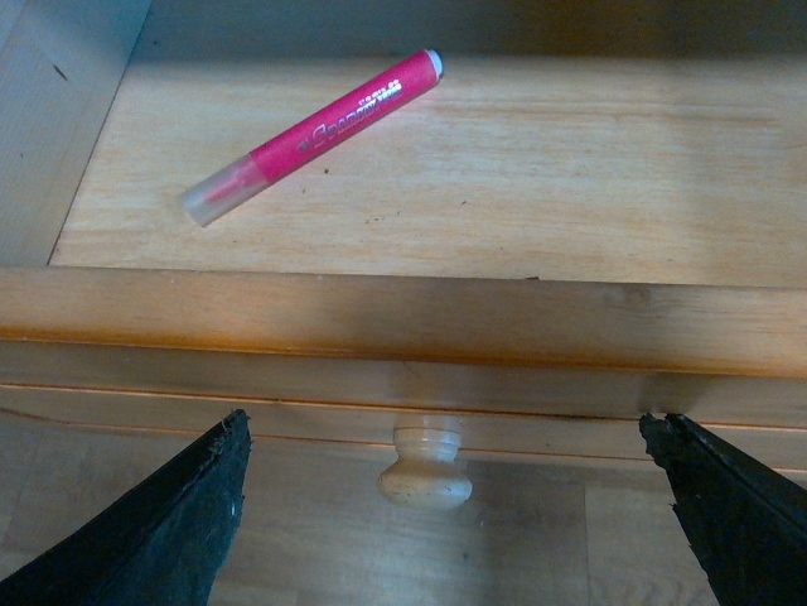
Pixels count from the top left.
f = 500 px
<question>To get my fingers lined up with the open drawer seen at (380, 317), which way and how far do I move sideways, in cm?</question>
<answer>1.2 to the left</answer>
<question>How far does the round wooden knob seen at (425, 466) sit to either side of the jaws, in cm?</question>
<answer>0.3 to the left</answer>
<question>How far should the end effector advance along its axis to be level with the round wooden knob seen at (425, 466), in cm? Number only.</question>
<answer>1.2</answer>
<question>Should you shift left or right to be lined up with the pink marker seen at (317, 133)?</question>
<answer>left</answer>
<question>How far is the pink marker seen at (317, 133) beyond where the jaws currently end, along the gripper axis, in cm? Number only.</question>
<answer>14.8</answer>
